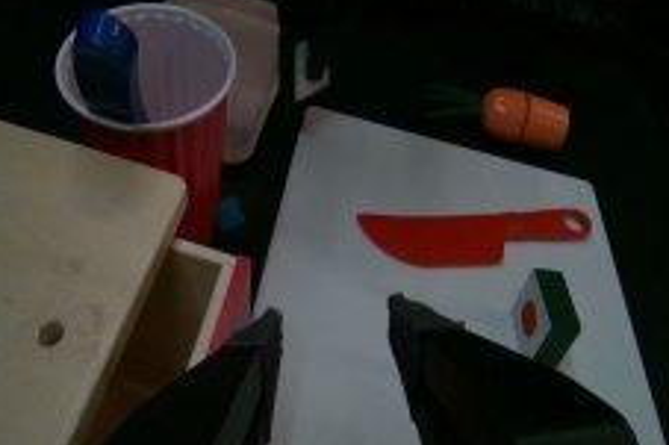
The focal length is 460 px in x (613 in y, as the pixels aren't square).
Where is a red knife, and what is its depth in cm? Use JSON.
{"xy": [475, 237], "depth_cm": 35.4}
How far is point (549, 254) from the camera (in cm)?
35.5
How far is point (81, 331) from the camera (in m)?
0.160
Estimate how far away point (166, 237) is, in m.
0.189
